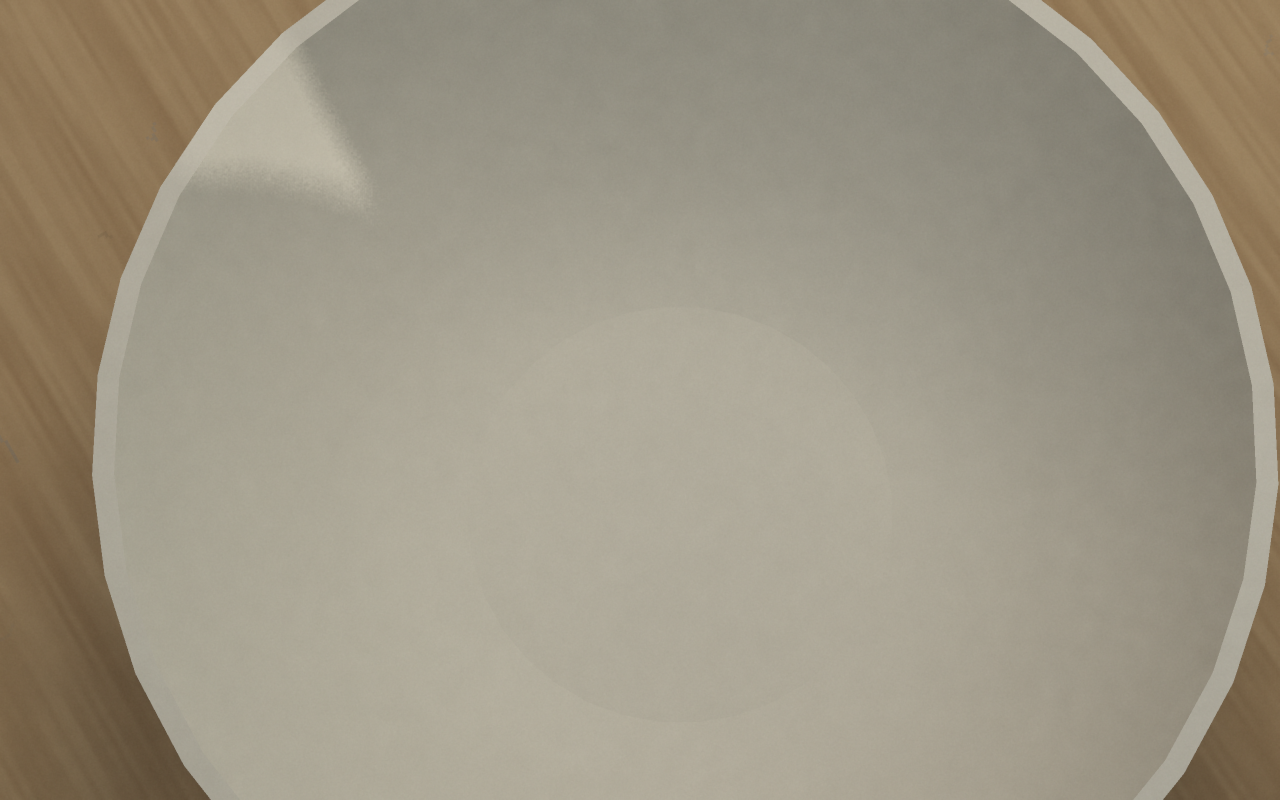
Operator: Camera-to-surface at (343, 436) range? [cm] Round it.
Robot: approx. 45 centimetres
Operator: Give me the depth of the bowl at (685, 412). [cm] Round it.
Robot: approx. 46 centimetres
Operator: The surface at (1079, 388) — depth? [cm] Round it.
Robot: approx. 44 centimetres
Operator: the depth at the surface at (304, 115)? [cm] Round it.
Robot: approx. 43 centimetres
